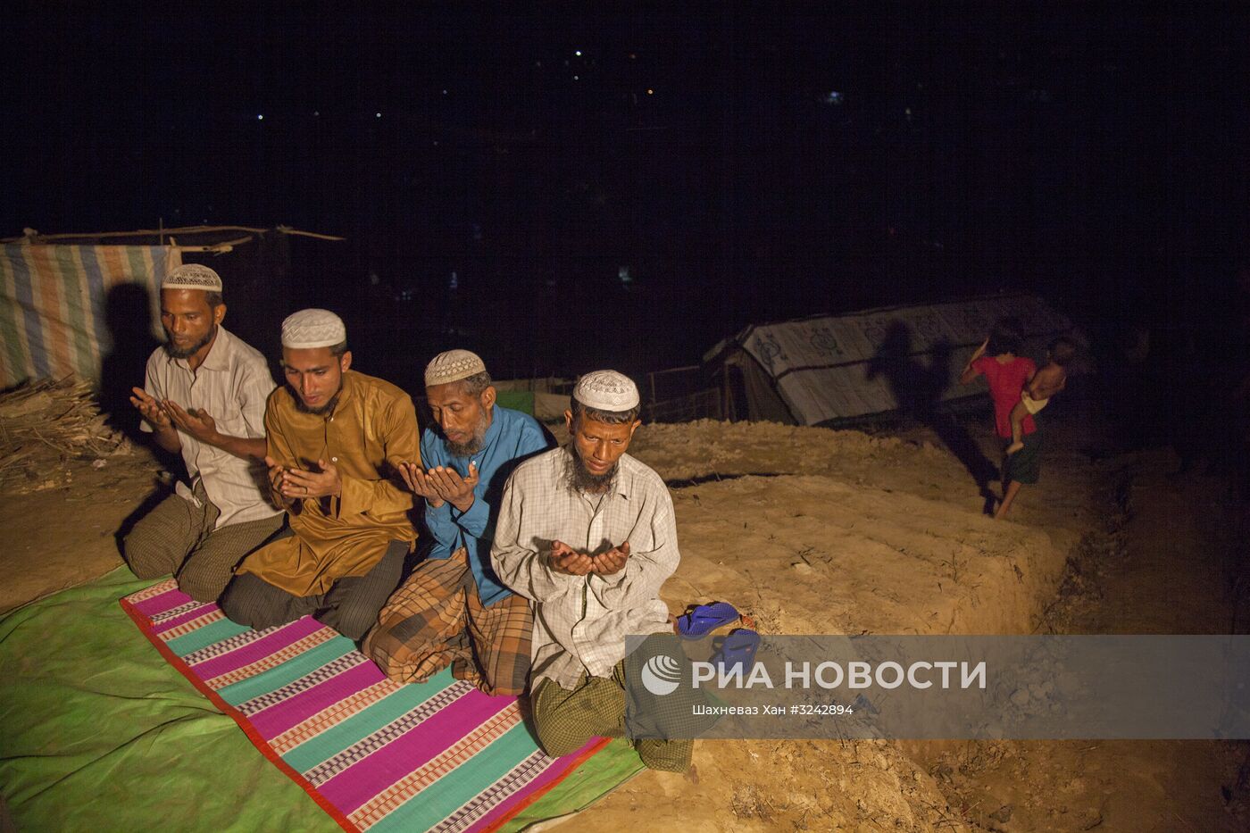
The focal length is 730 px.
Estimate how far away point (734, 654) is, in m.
3.719
